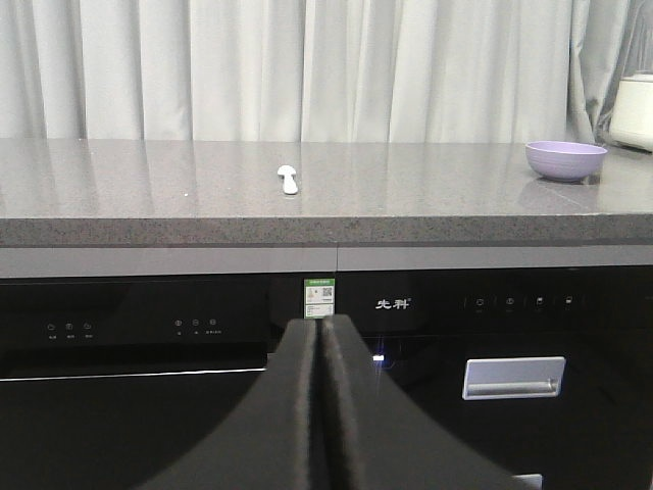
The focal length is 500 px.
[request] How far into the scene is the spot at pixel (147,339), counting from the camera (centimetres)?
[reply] 74 cm
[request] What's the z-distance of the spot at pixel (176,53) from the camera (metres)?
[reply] 1.20 m
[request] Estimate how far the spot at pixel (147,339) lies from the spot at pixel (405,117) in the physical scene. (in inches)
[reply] 33 in
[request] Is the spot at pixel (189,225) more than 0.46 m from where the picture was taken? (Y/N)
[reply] Y
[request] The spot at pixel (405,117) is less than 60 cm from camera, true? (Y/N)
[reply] N
